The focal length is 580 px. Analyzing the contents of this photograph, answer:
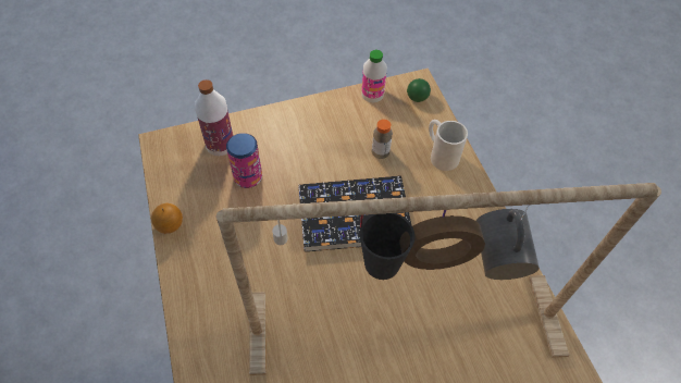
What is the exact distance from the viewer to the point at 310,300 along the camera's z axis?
1148 millimetres

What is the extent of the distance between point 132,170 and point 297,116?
932 mm

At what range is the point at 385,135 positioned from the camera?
127.8 cm

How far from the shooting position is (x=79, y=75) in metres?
2.318

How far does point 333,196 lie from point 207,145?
1.050ft

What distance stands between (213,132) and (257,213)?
1.905ft

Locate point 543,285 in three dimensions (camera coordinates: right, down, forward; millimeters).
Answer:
(394, 183, 1165)

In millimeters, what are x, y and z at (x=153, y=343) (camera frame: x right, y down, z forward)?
(-562, 457, 1720)

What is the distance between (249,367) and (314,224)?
12.50 inches

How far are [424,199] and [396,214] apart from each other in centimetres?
6.7

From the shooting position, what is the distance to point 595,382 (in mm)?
1077

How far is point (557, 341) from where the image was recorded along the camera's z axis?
43.49 inches

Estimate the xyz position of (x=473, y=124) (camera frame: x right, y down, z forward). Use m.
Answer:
(0.496, -0.251, 2.204)

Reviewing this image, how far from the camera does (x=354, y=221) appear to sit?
1.223 m

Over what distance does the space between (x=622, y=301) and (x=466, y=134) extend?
93.5 centimetres

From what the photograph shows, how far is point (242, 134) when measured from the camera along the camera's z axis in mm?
1219

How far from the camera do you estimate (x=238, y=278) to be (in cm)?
87.8

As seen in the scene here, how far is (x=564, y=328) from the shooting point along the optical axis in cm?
113.1
